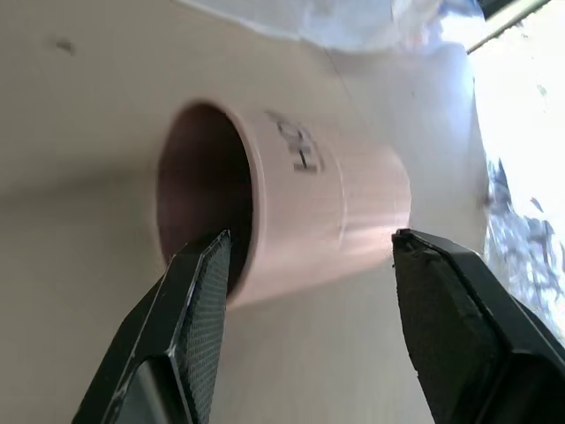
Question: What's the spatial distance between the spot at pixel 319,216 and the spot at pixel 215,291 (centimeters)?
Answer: 4.4 centimeters.

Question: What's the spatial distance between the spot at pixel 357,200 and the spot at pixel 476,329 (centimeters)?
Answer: 7.4 centimeters.

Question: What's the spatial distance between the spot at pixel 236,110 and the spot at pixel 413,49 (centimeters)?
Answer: 39.8 centimeters.

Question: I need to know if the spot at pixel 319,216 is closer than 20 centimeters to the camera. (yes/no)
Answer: Yes.

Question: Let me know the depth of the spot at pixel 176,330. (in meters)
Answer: 0.061 meters.

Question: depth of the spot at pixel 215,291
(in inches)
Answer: 3.5 inches.

